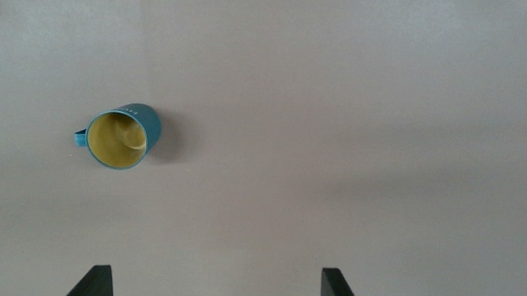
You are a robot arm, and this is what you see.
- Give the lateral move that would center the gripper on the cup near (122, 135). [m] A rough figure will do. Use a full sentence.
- To line the gripper up with the cup near (122, 135), it needs to move 0.18 m to the left.
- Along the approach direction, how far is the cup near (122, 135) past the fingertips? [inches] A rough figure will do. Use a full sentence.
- The approach-axis offset between the TCP and the cup near (122, 135) is 16 in.
